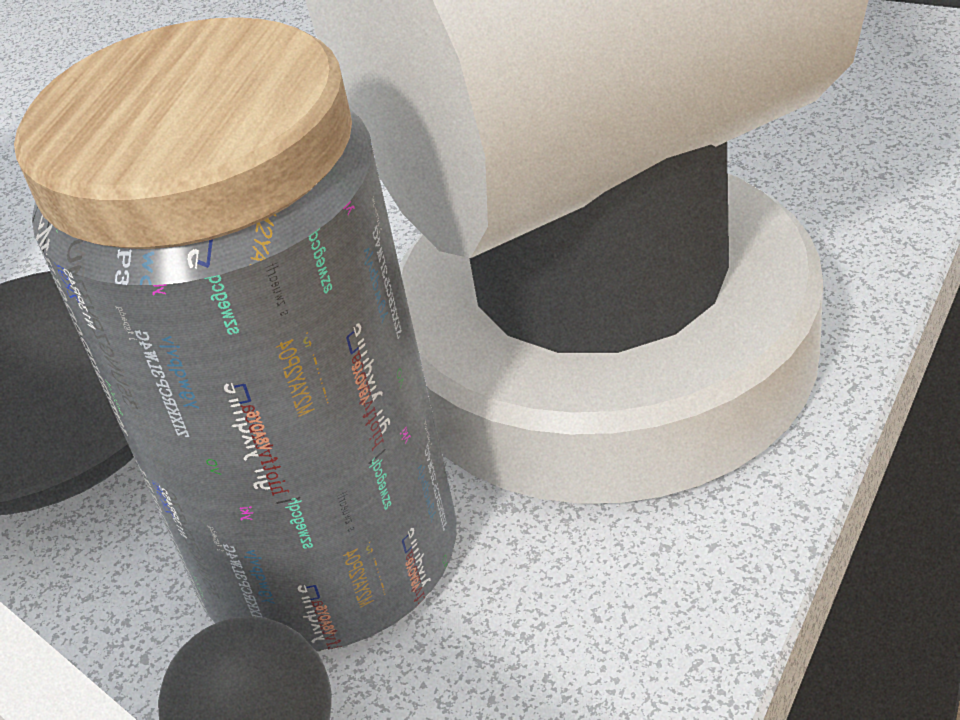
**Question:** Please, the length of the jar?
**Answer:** 15.5 cm

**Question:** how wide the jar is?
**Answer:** 7.0 cm

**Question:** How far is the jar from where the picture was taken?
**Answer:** 26.3 cm

